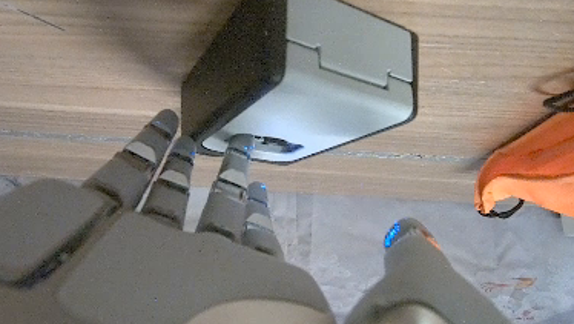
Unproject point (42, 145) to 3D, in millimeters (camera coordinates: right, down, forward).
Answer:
(-282, -18, 355)

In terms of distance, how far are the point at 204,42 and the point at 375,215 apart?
0.52 metres

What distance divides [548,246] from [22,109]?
882 mm

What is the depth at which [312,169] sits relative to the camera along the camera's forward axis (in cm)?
45.7

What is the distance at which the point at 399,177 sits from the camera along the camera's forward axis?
495 millimetres

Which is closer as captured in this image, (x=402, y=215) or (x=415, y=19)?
(x=415, y=19)

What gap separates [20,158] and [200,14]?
420mm

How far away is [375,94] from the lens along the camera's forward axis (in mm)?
148

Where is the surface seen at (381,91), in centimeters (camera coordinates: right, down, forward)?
(3.8, -2.8, 15.0)

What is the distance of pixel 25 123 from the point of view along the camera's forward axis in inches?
11.50

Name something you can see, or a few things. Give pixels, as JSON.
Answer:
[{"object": "round dial", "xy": [263, 146]}]

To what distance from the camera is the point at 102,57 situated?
0.19 m

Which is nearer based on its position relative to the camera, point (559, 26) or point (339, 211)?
point (559, 26)

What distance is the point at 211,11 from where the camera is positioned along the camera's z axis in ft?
0.51

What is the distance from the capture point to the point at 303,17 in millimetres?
135

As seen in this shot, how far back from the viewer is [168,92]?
23.4cm

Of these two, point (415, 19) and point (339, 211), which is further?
point (339, 211)

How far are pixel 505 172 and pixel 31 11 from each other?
40.8cm
